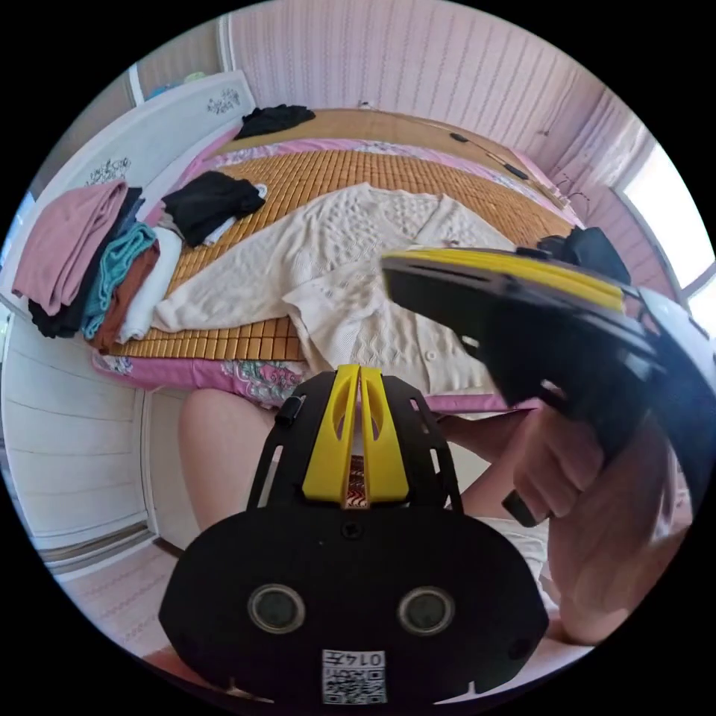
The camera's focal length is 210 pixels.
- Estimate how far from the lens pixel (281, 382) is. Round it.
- about 36 cm
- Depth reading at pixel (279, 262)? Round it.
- about 39 cm
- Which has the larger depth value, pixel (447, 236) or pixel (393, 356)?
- pixel (447, 236)
